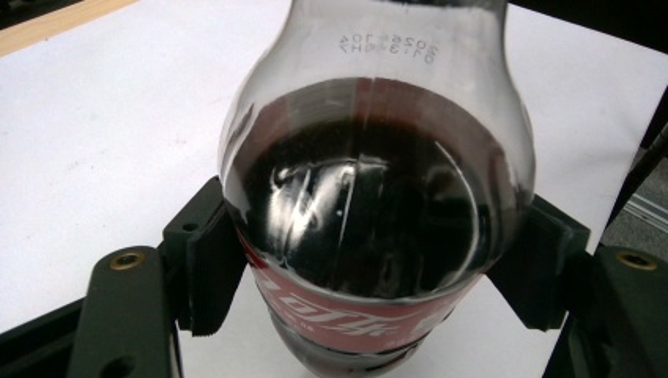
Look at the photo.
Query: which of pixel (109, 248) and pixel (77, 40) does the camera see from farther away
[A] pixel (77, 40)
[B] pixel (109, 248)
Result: [A]
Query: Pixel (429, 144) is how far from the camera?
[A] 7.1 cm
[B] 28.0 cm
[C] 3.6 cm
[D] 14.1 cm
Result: [A]
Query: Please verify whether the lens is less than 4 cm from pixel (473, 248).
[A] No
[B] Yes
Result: [A]
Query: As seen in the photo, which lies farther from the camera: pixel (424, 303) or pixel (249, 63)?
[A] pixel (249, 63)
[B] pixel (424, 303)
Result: [A]
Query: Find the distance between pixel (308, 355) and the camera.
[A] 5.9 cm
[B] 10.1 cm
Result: [B]
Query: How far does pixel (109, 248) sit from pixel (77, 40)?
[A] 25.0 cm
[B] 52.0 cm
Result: [A]
